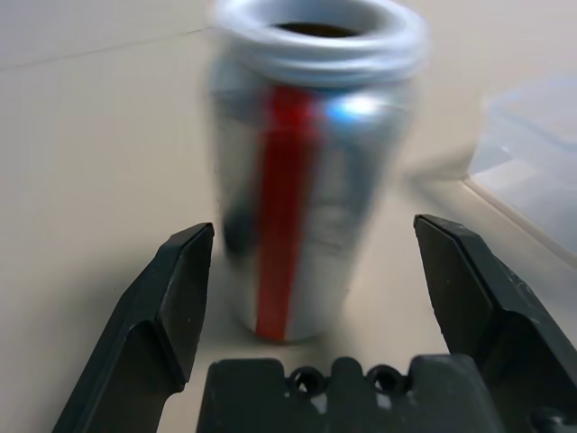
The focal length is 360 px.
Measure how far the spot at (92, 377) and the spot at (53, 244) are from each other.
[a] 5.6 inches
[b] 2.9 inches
[a]
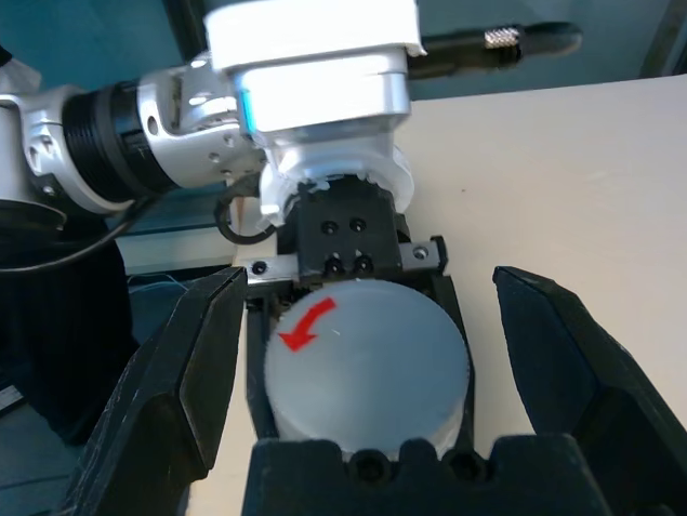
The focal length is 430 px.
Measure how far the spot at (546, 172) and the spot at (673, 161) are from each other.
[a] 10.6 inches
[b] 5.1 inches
[b]
